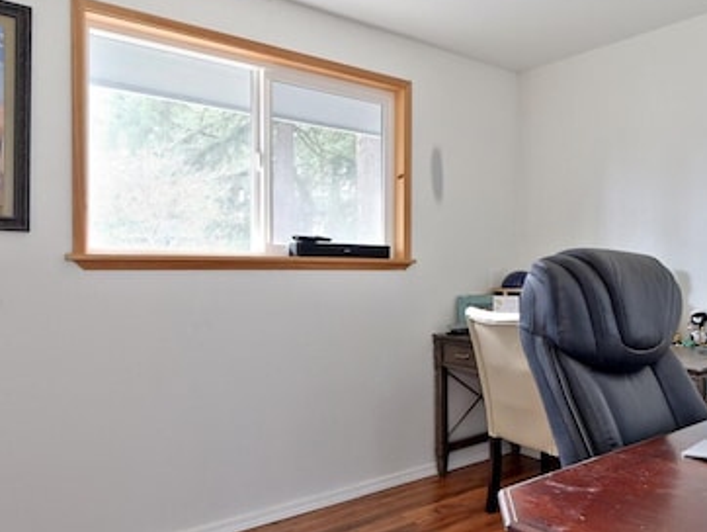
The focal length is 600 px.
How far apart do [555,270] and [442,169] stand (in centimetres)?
207

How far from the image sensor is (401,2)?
269cm

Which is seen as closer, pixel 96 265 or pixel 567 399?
pixel 567 399

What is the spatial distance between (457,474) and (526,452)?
0.52 meters

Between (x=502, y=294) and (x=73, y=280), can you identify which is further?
(x=502, y=294)

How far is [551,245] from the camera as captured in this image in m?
3.41

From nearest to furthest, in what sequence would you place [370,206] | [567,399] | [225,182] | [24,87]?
1. [567,399]
2. [24,87]
3. [225,182]
4. [370,206]

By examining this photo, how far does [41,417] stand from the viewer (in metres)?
2.15

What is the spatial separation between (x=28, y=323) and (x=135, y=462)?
0.65m

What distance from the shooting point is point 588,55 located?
3246 millimetres

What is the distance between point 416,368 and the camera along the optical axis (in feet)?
10.2

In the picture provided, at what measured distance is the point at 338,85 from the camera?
2.95 metres

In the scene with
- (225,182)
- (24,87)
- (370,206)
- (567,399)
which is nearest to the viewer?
(567,399)

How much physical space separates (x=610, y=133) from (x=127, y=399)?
265 centimetres

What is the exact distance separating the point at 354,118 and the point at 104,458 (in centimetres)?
189

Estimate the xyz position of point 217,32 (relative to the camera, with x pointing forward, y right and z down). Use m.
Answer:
(2.53, -0.55, -0.95)

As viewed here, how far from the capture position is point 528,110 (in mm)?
3582

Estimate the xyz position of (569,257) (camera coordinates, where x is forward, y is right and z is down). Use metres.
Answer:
(1.32, 0.49, -0.02)

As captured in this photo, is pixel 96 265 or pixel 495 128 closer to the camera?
pixel 96 265

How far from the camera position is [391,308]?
9.89 feet

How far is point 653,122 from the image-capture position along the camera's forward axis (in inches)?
116

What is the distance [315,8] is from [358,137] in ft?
2.05

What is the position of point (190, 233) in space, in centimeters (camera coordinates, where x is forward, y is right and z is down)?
(255, -67, -13)
